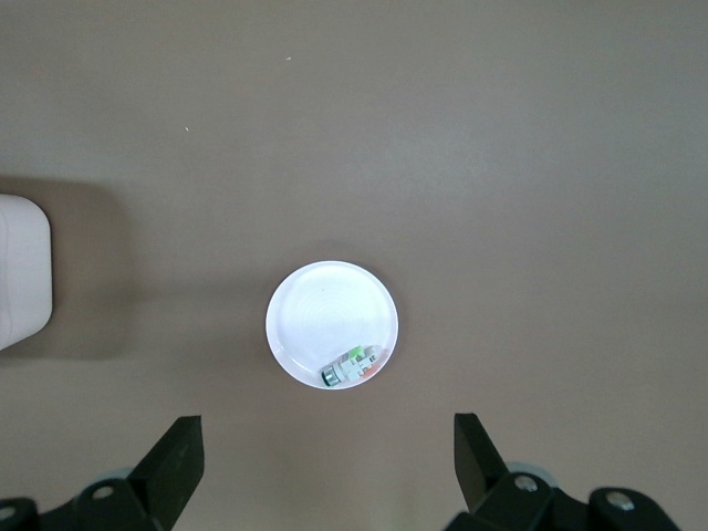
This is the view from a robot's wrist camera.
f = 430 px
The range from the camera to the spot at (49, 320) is 61.5 cm.
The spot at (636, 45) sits 56.5 cm from the camera.
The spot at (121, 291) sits 61.0 cm from the camera.
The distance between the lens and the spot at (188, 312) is 61.4 cm.
